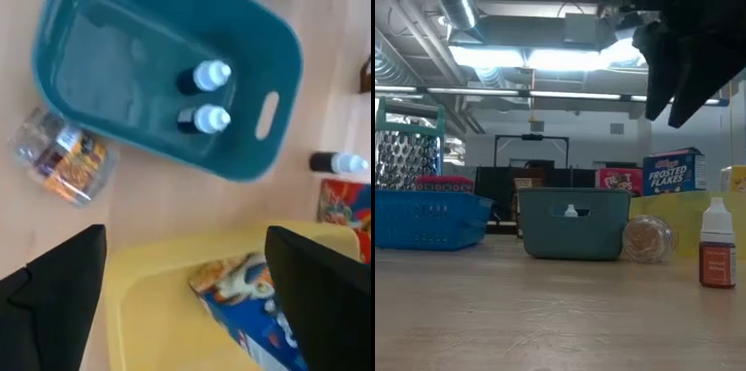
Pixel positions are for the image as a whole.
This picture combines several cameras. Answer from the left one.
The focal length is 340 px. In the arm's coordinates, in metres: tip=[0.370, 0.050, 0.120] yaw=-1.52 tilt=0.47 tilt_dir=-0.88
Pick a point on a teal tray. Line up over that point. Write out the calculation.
Teal tray: pixel (263, 62)
Spot straight below the gripper: (101, 194)
Error right in the image ~ 0.107 m
Error up in the image ~ 0.092 m
Image right, in the arm's axes = (cos(yaw), sin(yaw)) = (cos(-1.52), sin(-1.52)) = (0.051, -0.999)
Image up, in the arm's axes = (-sin(yaw), cos(yaw)) = (0.999, 0.051)
Move = error right * image right + error up * image up = 0.107 * (0.051, -0.999) + 0.092 * (0.999, 0.051) = (0.097, -0.102) m
New position = tip + move = (0.370, 0.050) + (0.097, -0.102) = (0.467, -0.052) m
Distance to move = sqrt(0.097**2 + (-0.102)**2) = 0.141 m
Lined up before moving (within 0.02 m)? 0.141 >= 0.02, so no
